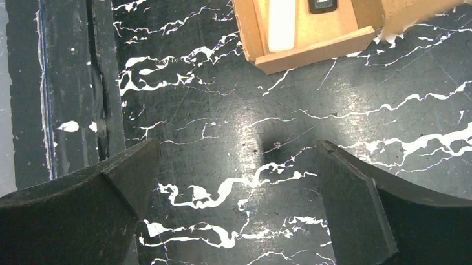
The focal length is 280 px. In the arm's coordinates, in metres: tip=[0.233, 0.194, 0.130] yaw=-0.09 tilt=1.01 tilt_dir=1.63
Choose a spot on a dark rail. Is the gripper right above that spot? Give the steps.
Dark rail: at (47, 84)
Going straight down, the gripper lands at: (269, 145)
Error right in the image ≈ -0.268 m
Error up in the image ≈ 0.074 m
Image right, in the arm's axes = (cos(yaw), sin(yaw)) = (cos(-0.09), sin(-0.09)) = (0.996, -0.090)
Image up, in the arm's axes = (-sin(yaw), cos(yaw)) = (0.090, 0.996)
Move = error right × image right + error up × image up = -0.268 × (0.996, -0.090) + 0.074 × (0.090, 0.996) = (-0.260, 0.098) m
New position = tip + move = (0.233, 0.194) + (-0.260, 0.098) = (-0.027, 0.292) m
Distance to move = √((-0.260)² + 0.098²) = 0.278 m
Lined up (within 0.02 m)? 0.278 ≥ 0.02, so no
